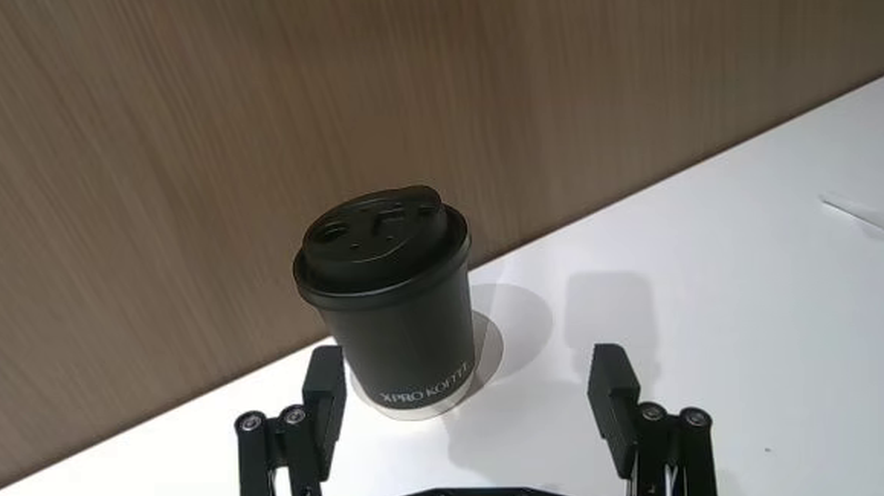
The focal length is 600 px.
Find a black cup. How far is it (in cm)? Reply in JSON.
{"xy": [380, 264], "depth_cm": 26.5}
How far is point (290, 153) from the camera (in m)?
0.349
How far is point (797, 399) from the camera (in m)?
0.281
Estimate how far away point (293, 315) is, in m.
0.389
